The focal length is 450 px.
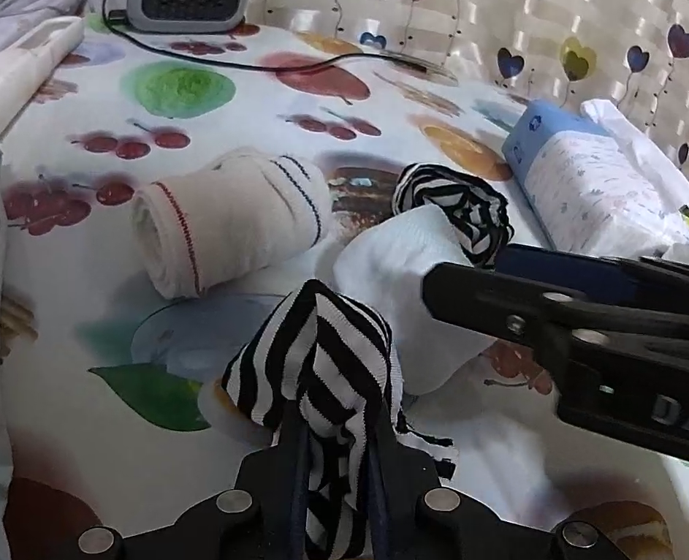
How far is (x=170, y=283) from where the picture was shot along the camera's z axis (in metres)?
0.15

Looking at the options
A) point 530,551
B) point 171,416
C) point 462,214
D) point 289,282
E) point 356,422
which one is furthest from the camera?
point 462,214

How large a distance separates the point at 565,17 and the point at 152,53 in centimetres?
60.1

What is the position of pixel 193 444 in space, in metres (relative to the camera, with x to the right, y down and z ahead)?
(-0.048, 0.053, 0.133)

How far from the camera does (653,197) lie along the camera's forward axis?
0.23m

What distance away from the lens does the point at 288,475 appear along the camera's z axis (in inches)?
3.41

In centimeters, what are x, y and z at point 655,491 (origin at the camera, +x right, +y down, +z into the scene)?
(15.7, 10.3, 16.7)

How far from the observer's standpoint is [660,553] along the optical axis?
143mm

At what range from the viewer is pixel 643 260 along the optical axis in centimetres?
16.0

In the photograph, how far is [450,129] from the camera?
0.36m

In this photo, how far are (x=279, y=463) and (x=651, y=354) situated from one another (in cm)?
8.1

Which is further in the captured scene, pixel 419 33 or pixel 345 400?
pixel 419 33

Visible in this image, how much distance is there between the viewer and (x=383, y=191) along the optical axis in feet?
0.85

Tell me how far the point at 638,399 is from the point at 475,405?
10.2cm

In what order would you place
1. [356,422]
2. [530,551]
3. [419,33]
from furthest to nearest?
[419,33] > [356,422] > [530,551]

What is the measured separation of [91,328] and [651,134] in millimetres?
973

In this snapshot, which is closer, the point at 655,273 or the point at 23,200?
the point at 655,273

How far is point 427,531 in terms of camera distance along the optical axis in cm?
7.2

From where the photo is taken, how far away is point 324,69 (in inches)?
14.73

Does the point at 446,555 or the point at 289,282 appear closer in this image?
the point at 446,555

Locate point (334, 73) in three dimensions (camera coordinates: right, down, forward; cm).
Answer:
(-0.8, -18.6, 37.5)

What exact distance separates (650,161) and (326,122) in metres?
0.23

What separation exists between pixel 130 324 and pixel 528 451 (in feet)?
0.54
